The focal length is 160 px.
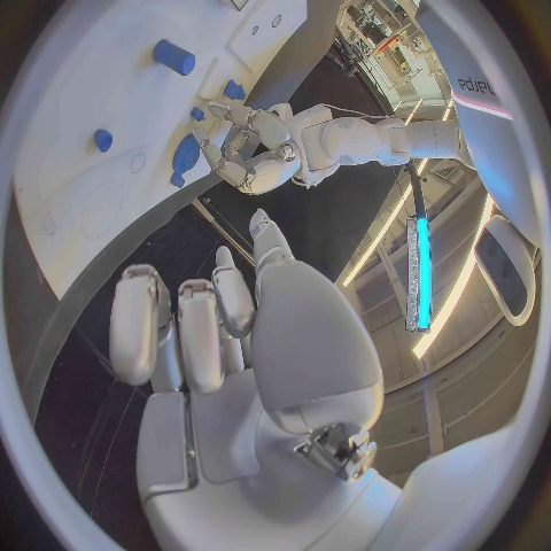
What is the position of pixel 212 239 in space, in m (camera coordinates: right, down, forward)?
(-0.359, -0.182, 0.932)

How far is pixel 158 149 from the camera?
0.505 ft

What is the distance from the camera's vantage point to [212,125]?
234 millimetres

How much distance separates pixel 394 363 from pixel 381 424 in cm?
77.8

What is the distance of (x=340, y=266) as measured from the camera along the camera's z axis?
1.165m

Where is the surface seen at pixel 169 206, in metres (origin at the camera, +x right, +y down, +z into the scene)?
(-0.219, -0.121, 0.284)

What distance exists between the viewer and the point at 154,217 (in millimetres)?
251

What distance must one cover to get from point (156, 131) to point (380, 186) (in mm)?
1312

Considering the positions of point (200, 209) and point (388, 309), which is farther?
point (388, 309)

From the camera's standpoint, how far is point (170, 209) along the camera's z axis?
0.980 feet

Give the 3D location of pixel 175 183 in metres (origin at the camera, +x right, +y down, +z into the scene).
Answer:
(-0.167, -0.130, 0.225)

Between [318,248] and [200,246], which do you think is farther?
[318,248]

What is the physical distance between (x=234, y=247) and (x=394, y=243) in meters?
3.078

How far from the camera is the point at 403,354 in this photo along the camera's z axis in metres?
1.699

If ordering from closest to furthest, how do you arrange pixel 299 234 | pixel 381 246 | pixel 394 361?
pixel 299 234 < pixel 394 361 < pixel 381 246

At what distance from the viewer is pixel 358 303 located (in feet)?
8.735

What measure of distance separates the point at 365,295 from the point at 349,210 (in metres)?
2.225

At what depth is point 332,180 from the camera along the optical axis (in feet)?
2.941

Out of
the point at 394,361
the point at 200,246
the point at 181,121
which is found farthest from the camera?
the point at 394,361

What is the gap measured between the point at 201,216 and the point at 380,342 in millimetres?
2873

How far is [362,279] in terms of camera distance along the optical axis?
9.315ft

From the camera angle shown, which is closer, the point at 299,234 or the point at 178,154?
the point at 178,154

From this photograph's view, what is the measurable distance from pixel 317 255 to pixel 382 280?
220.7 centimetres
